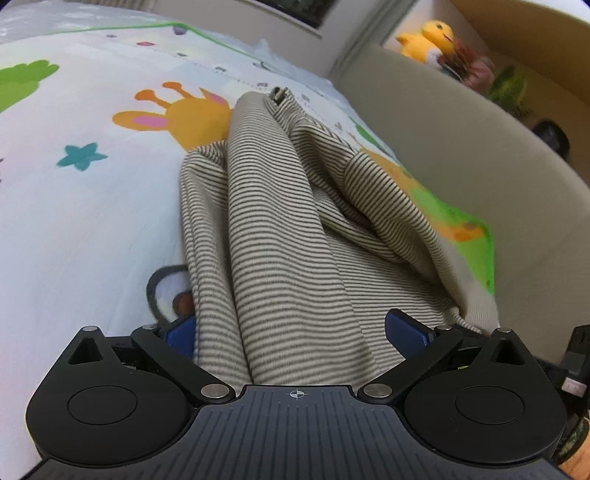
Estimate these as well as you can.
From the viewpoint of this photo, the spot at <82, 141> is 180 millimeters away.
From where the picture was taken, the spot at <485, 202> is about 516 millimeters away.
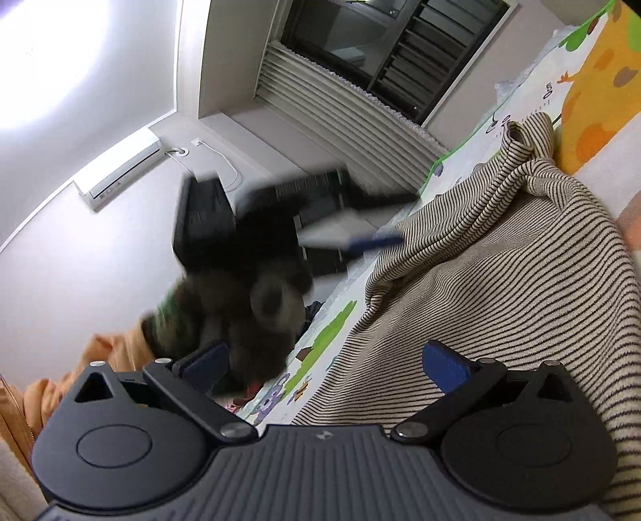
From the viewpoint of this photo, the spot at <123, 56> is 1388 millimeters away.
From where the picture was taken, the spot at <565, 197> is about 133 millimeters away.
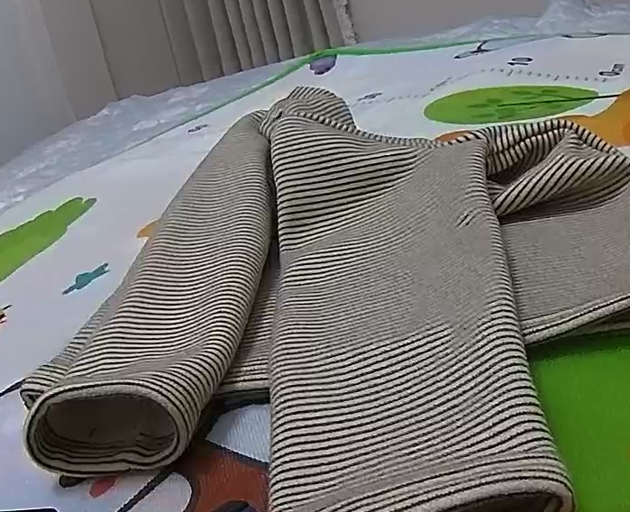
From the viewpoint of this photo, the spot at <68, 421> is 270 millimeters away.
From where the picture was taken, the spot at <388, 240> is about 336 millimeters away.
